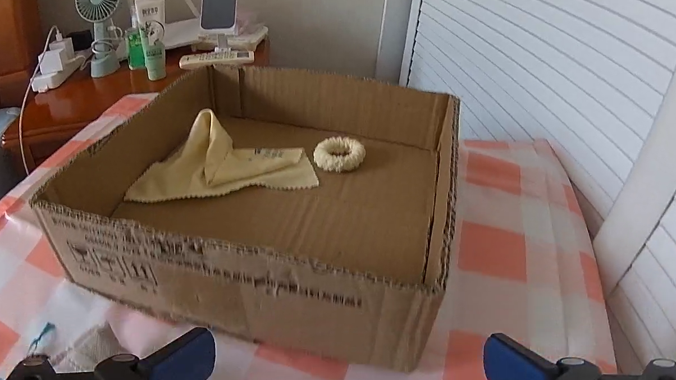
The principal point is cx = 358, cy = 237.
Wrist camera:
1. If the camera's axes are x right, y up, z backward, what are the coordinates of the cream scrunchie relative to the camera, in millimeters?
(-10, 76, -370)
